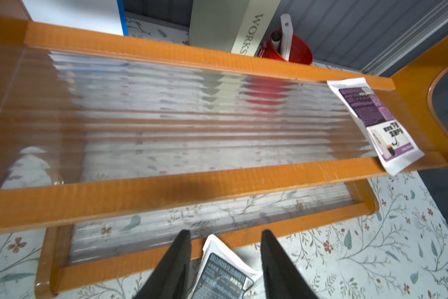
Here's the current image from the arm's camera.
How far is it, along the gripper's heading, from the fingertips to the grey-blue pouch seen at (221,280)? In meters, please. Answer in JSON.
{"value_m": 0.056}

